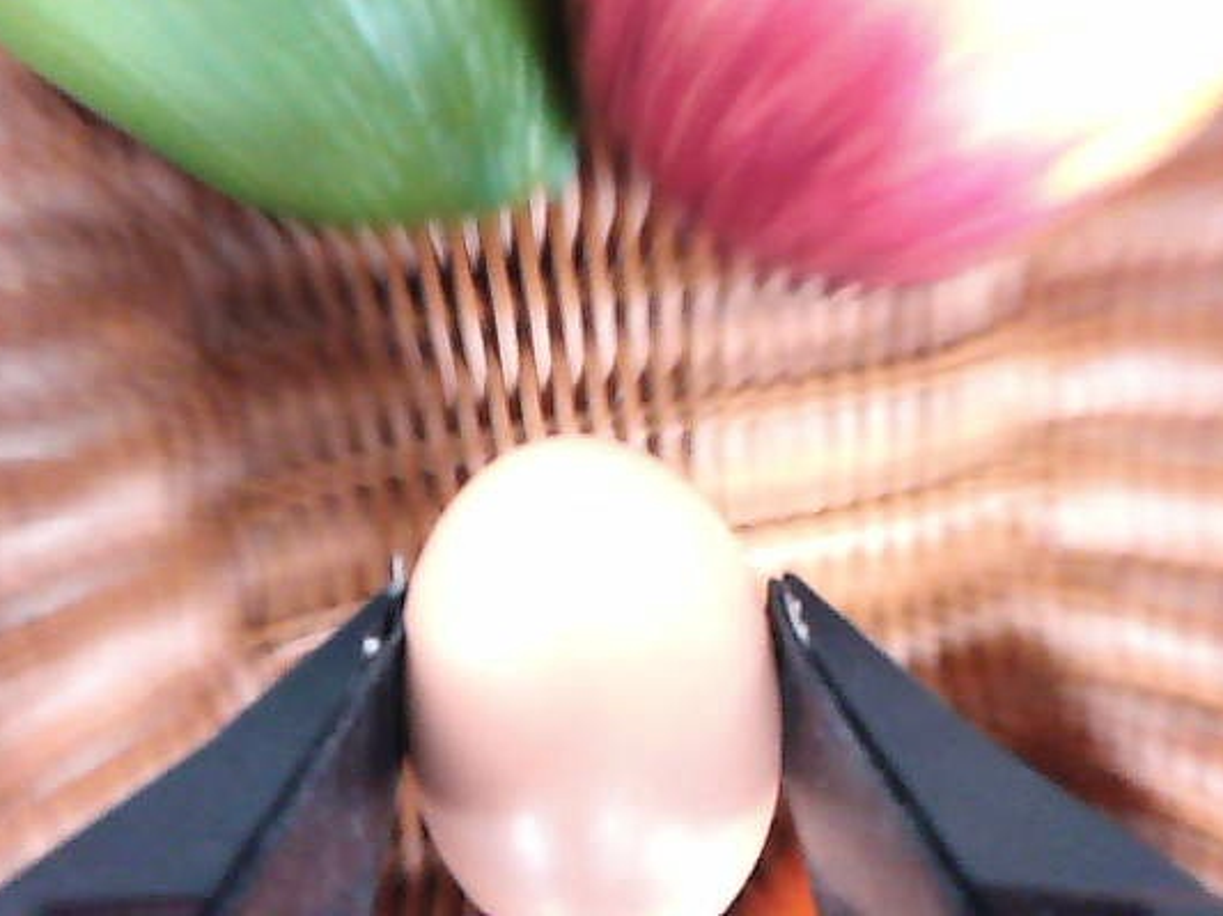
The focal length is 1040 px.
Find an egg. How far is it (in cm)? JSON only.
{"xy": [595, 696], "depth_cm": 10.0}
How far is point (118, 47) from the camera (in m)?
0.113
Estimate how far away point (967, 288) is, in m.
0.171
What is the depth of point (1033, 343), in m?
0.169
